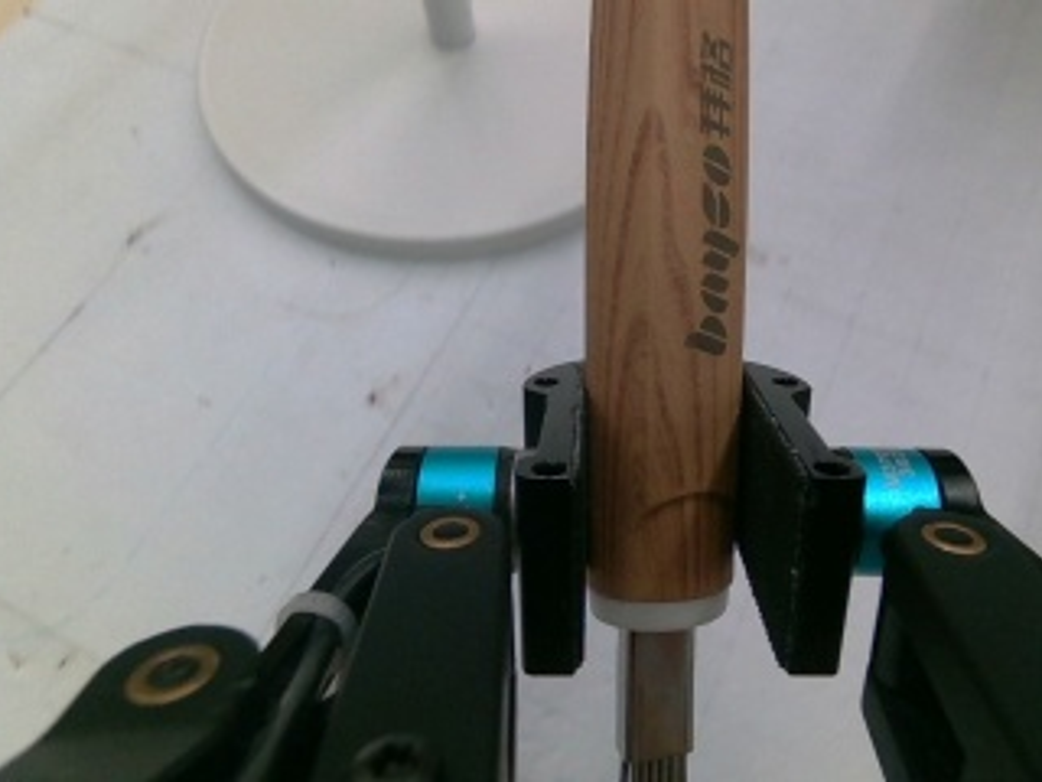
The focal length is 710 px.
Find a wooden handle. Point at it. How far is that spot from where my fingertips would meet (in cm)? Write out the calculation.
Where the fingertips would meet: pixel (653, 438), depth ~ 11.4 cm
Wooden handle: pixel (665, 112), depth ~ 8.1 cm
Ahead = object depth - fingertip depth = 8.1 - 11.4 = -3.3 cm
Right of the fingertips ~ -0.1 cm
Down from the fingertips ~ -3.9 cm
Straight-line distance = sqrt(ahead**2 + right**2 + down**2) = sqrt((-3.3)**2 + (-0.1)**2 + (-3.9)**2) = 5.1 cm
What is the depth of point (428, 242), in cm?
25.2
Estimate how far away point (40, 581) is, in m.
0.211
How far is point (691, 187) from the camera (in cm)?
8.1
